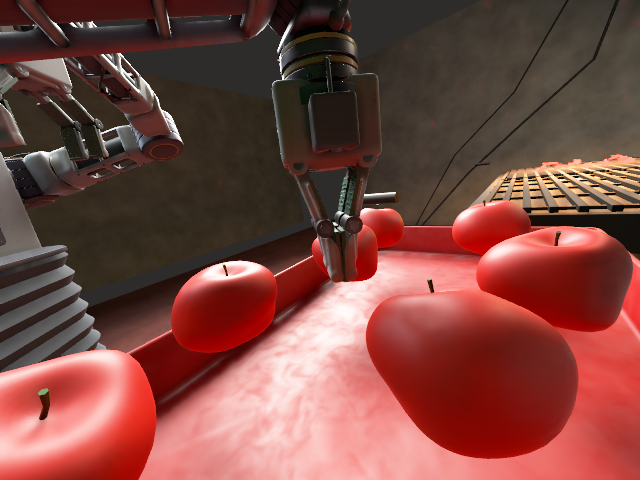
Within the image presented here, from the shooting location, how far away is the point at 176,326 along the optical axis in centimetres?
21.1

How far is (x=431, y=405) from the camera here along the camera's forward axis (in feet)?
0.35

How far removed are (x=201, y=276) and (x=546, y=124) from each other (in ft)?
15.36

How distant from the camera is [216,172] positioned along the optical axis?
16.375ft

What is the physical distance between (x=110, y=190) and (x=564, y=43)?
6.53 meters

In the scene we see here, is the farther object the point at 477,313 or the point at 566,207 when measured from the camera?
the point at 566,207

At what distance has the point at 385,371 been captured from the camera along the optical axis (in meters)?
0.13

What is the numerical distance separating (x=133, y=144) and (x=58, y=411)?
27.79 inches

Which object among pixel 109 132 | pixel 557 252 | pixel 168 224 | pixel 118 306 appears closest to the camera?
pixel 557 252

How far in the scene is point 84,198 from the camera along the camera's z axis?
3501 millimetres

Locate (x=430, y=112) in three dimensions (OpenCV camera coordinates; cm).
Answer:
(186.8, -215.6, 406.8)

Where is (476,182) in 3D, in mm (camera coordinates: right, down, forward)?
(2559, -940, 3935)

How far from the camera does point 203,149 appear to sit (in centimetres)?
476.6

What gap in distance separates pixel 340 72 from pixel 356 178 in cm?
7.6

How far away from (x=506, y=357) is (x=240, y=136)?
606.6 cm

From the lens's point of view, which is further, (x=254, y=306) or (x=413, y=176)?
(x=413, y=176)

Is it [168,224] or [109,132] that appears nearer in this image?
[109,132]

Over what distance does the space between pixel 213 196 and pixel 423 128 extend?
4211 mm

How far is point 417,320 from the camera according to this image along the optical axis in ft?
0.39

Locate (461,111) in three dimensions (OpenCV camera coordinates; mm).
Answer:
(2236, -2031, 3802)

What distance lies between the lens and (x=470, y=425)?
0.10 meters

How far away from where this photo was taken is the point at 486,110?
3612 mm

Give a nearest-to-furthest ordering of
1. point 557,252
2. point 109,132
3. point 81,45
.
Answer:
point 81,45 → point 557,252 → point 109,132
